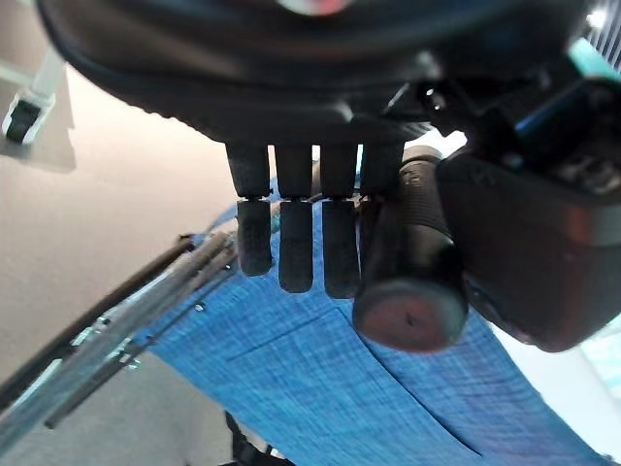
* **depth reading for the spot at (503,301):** 0.064 m
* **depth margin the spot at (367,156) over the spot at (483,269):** 0.030 m
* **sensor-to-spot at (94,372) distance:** 0.204 m
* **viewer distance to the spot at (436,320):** 0.068 m
